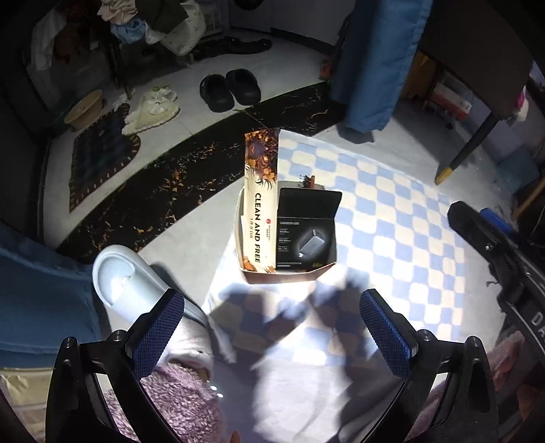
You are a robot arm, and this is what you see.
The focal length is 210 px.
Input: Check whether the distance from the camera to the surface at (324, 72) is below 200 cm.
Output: yes
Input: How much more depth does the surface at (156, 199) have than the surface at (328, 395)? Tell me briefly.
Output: Roughly 17.1 cm farther from the camera.
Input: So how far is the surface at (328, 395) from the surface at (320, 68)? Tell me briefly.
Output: Somewhere around 133.3 cm.
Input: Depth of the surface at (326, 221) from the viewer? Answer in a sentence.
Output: I'd estimate 33.5 cm.
